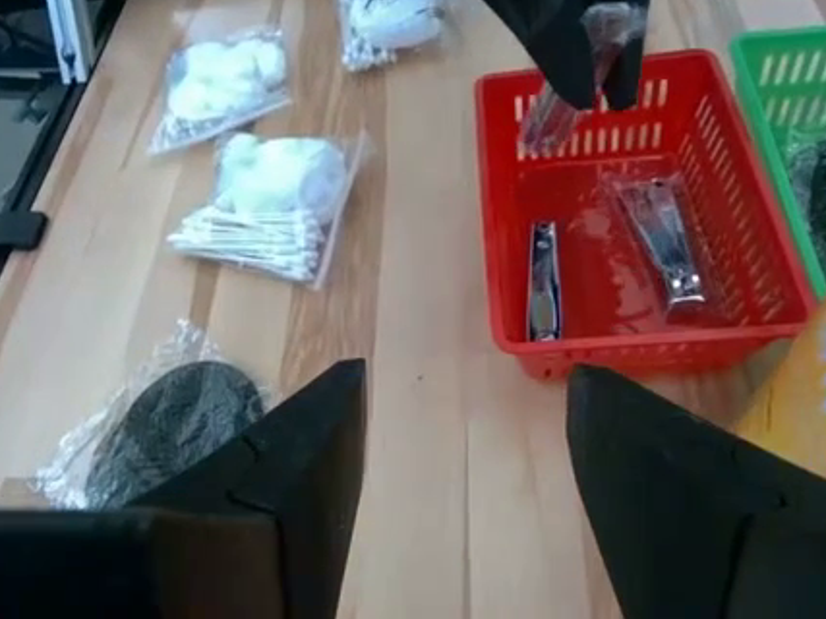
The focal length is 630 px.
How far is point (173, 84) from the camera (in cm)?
41.6
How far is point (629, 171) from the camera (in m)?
0.33
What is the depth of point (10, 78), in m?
1.18
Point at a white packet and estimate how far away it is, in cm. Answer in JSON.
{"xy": [227, 88], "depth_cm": 40.0}
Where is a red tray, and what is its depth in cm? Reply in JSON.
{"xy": [679, 136], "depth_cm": 32.0}
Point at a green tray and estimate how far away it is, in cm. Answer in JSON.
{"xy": [821, 72], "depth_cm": 30.1}
